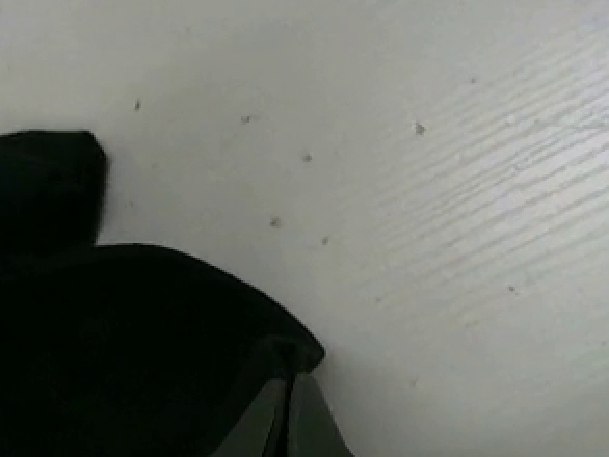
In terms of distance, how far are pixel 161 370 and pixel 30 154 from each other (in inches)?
3.03

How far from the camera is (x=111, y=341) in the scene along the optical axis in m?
0.212

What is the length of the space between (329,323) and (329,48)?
0.073 m

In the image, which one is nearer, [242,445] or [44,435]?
[242,445]

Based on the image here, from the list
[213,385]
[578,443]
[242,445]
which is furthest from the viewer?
[213,385]

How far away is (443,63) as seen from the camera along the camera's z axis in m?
0.213

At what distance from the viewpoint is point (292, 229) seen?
0.726ft

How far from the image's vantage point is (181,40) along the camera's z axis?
0.237 meters

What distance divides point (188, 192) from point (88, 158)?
3.1cm

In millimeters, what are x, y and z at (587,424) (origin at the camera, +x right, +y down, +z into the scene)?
(68, 47, 193)

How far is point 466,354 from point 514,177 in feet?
0.150

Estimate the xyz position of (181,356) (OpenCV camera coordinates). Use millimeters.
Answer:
(-32, 34, 215)

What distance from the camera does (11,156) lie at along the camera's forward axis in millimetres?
234

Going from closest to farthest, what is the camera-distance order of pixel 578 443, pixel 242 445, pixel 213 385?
pixel 242 445, pixel 578 443, pixel 213 385

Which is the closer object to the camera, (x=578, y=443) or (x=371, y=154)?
(x=578, y=443)

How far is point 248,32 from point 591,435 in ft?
0.457

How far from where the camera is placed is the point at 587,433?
19.2cm

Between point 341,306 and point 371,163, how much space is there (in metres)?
0.038

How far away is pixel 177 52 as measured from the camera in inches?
9.34

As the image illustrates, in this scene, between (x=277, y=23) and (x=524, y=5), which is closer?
(x=524, y=5)

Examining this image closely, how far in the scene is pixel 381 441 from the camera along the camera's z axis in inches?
8.18

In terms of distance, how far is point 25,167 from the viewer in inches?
9.00

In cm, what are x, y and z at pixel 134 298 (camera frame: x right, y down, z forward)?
(-4.5, 1.9, 21.8)
